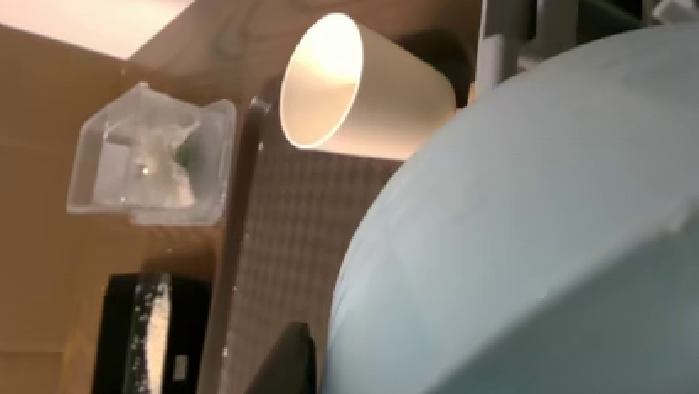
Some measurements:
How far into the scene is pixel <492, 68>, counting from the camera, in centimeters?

Roughly 18 centimeters.

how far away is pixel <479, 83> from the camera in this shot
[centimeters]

Its depth is about 18 centimeters.

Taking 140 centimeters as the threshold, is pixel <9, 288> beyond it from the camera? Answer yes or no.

no

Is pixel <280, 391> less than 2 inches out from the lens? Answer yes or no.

no

